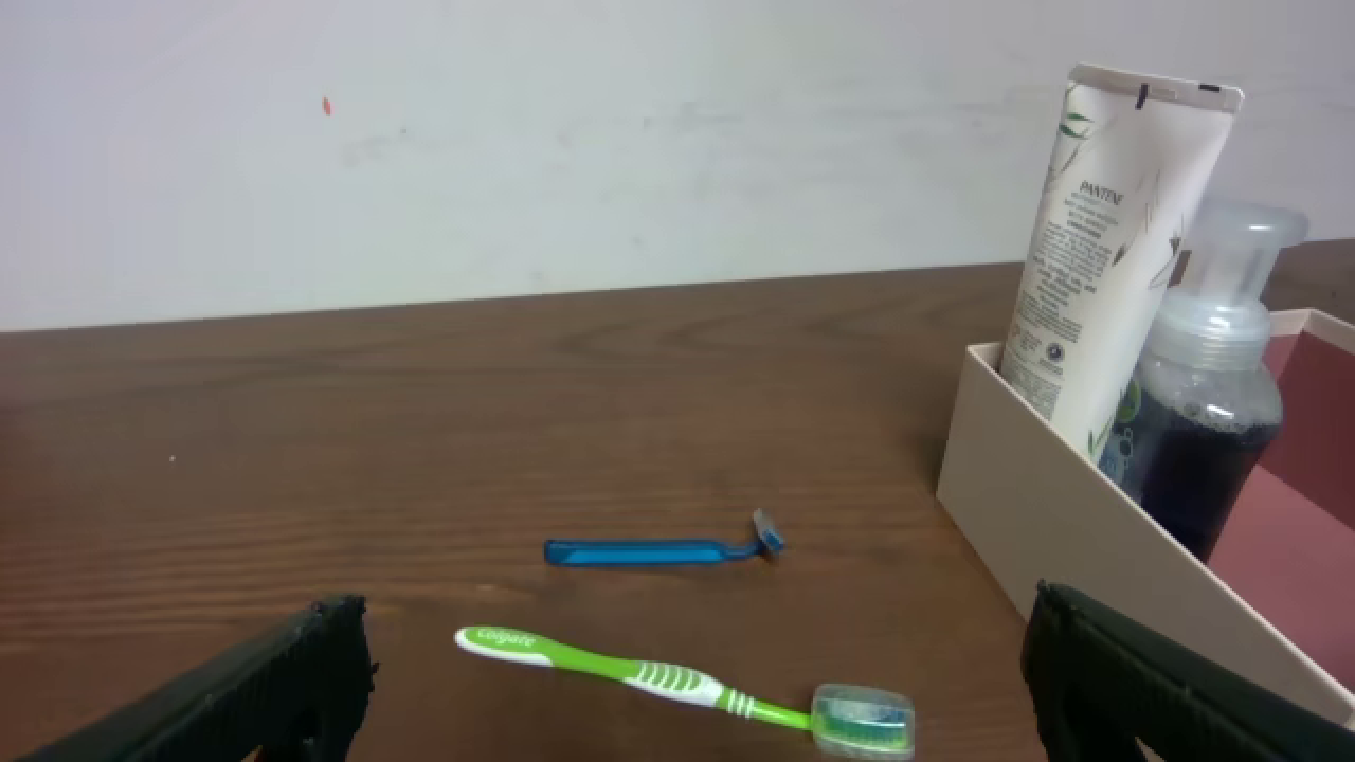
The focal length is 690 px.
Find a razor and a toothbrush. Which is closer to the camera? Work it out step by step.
Razor: at (661, 553), depth ≈ 33.3 cm
Toothbrush: at (699, 682), depth ≈ 26.9 cm
Compare the depths: 26.9 < 33.3
Answer: toothbrush
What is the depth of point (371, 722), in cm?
26.7
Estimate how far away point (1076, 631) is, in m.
0.077
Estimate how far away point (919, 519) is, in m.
0.355
